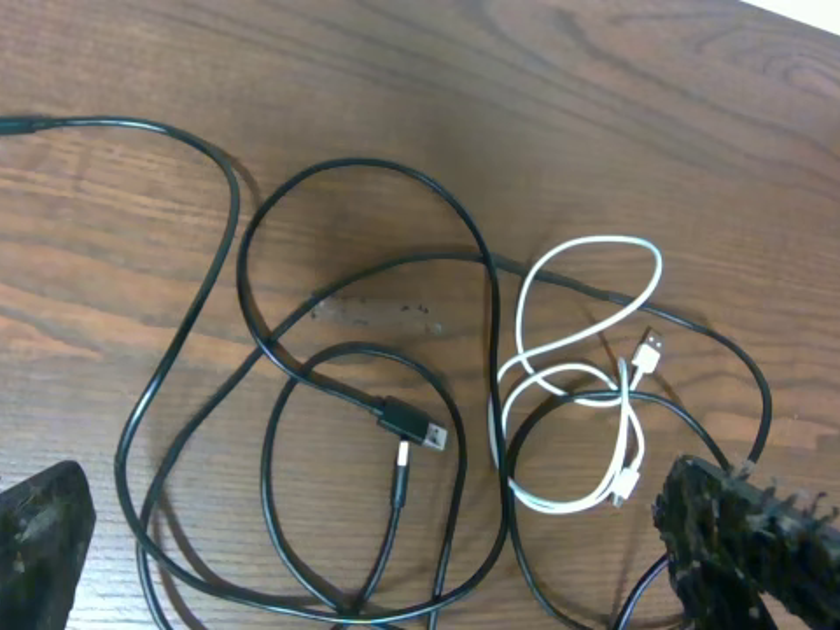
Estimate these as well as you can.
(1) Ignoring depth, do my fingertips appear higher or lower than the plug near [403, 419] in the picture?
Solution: Lower.
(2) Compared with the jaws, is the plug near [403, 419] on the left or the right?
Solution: Right!
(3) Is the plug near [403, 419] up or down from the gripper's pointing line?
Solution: Down.
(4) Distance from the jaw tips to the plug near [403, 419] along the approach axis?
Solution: About 186 millimeters.
